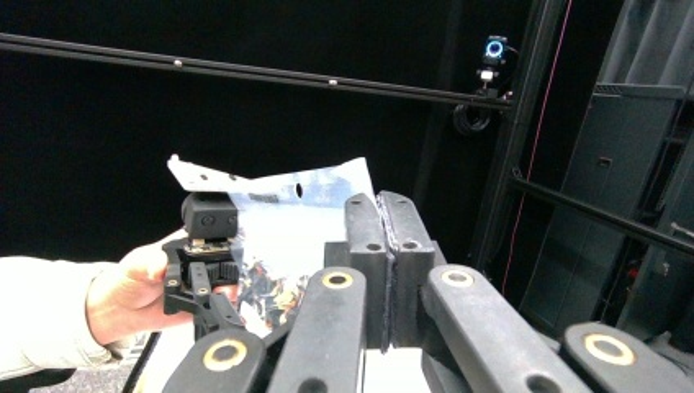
Prompt: Please tell me the depth of the surface at 58,141 as seen from the camera.
(A) 1.04m
(B) 0.55m
(C) 0.16m
(D) 0.29m
Response: (A) 1.04m

Prompt: Camera distance of the surface at 630,300?
(A) 1.35m
(B) 0.66m
(C) 2.80m
(D) 5.77m
Response: (A) 1.35m

Prompt: Is the surface at 666,76 further back in the scene than the surface at 527,87?
(A) Yes
(B) No
Response: (A) Yes

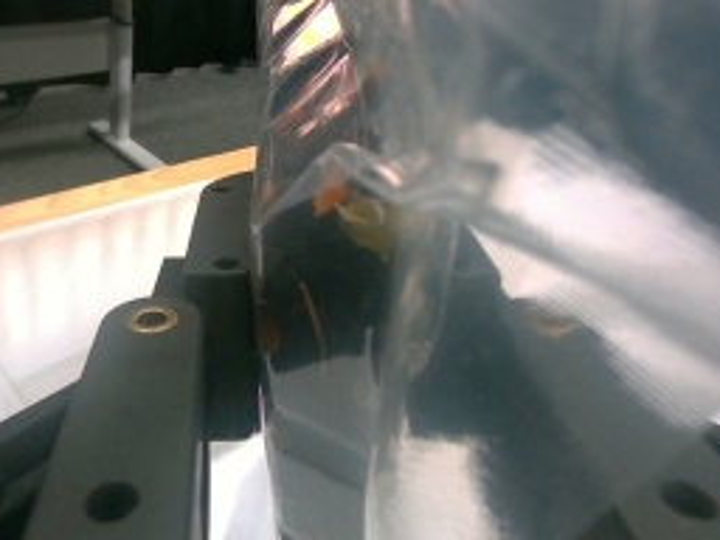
Prompt: Please tell me the depth of the surface at 201,142 as seen from the camera.
(A) 3.16m
(B) 1.96m
(C) 1.21m
Response: (B) 1.96m

Prompt: Camera distance of the surface at 158,80?
(A) 0.62m
(B) 4.55m
(C) 2.35m
(D) 1.21m
Response: (C) 2.35m

Prompt: Is the surface at 442,355 further back in the scene than the surface at 150,82?
(A) Yes
(B) No
Response: (B) No

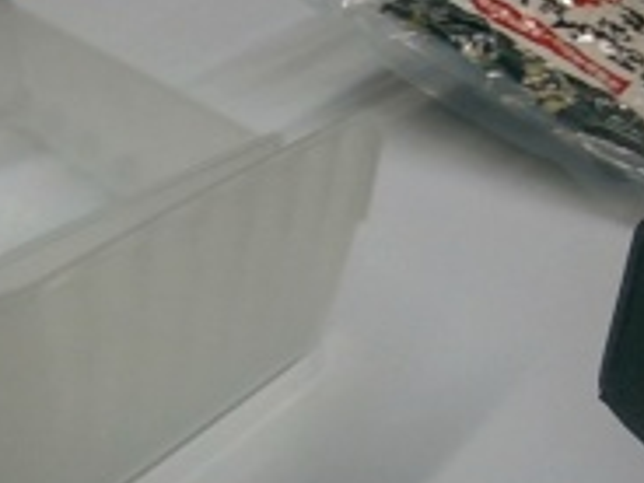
Prompt: Please tell me the depth of the surface at 309,92 as seen from the camera.
(A) 0.56m
(B) 0.78m
(C) 0.40m
Response: (C) 0.40m

Prompt: Camera distance of the surface at 400,355?
(A) 0.25m
(B) 0.12m
Response: (A) 0.25m

Prompt: Is the surface at 519,22 further back in the scene than the surface at 540,397?
(A) Yes
(B) No
Response: (A) Yes

